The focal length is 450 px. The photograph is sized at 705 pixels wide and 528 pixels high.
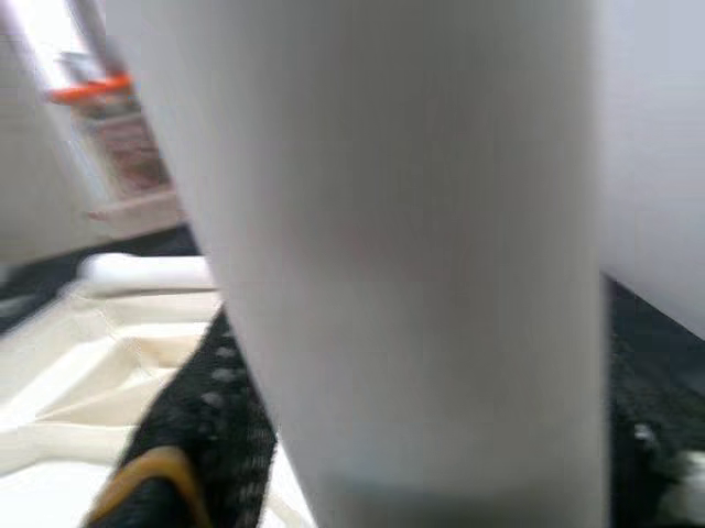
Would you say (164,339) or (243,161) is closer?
(243,161)

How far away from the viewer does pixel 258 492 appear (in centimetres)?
6.7

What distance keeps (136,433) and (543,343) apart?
0.056 m

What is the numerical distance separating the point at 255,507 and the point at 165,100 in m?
0.058

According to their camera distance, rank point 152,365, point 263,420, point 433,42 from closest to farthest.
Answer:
point 433,42 < point 263,420 < point 152,365

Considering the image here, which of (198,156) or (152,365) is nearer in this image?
(198,156)

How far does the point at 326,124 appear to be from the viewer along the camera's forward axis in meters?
0.044

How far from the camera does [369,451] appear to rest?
57 mm

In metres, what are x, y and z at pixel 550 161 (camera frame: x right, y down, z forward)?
(0.020, -0.010, 0.046)

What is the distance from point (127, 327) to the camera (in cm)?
41.4

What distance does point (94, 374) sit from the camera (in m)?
0.352

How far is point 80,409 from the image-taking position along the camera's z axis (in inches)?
12.16

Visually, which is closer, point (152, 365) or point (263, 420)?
point (263, 420)

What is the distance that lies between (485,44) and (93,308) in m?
0.490

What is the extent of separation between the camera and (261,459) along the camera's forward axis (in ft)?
0.221

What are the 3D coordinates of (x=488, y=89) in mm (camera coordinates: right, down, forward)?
(13, -16, 42)

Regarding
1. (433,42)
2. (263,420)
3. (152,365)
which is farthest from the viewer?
(152,365)

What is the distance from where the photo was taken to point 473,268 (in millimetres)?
48

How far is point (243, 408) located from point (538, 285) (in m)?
0.044

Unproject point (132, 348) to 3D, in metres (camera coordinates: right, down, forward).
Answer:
(-0.185, 0.073, 0.368)

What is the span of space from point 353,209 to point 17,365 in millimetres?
457

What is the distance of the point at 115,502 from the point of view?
54 mm

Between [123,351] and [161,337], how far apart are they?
0.031 metres
